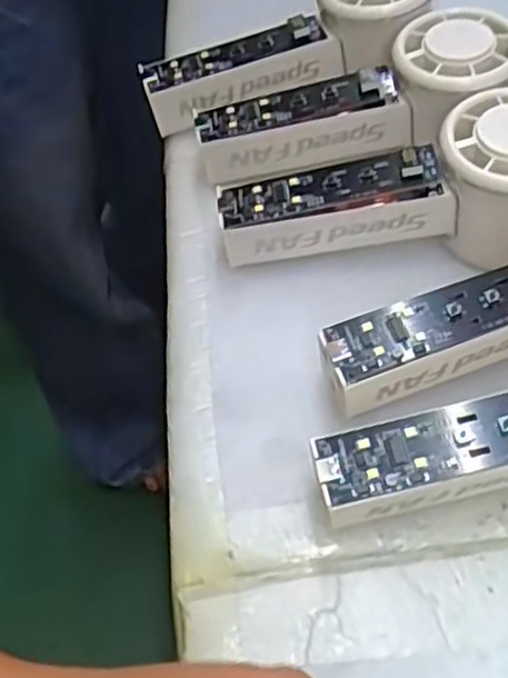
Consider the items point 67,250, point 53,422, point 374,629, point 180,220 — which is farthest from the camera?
point 53,422

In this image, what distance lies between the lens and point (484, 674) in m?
0.257

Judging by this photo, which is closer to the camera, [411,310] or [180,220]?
[411,310]

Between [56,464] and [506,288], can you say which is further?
[56,464]

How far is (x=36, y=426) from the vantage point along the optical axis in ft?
3.425

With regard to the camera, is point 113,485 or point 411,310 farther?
point 113,485

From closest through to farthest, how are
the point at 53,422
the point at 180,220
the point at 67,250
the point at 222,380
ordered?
the point at 222,380
the point at 180,220
the point at 67,250
the point at 53,422

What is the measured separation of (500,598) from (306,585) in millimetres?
65

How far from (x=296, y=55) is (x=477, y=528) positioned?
9.24 inches

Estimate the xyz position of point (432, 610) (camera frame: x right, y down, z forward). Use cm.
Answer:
(6.0, 9.0, 26.9)

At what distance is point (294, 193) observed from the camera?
1.060 ft

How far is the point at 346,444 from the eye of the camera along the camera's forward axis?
0.266 meters

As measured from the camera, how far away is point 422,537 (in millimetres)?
283

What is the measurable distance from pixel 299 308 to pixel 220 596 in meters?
0.120

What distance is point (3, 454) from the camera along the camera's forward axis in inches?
42.47

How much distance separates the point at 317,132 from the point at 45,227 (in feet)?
1.099

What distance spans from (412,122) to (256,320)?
0.389 feet

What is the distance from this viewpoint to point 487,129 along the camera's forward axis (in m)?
0.314

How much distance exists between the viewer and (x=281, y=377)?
1.041 feet

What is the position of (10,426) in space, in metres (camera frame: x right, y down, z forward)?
(-0.330, 0.118, 1.066)

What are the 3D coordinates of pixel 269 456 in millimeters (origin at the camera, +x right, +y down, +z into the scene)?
(6, 44, 301)

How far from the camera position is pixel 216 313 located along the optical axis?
1.103 ft

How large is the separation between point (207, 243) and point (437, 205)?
0.342ft
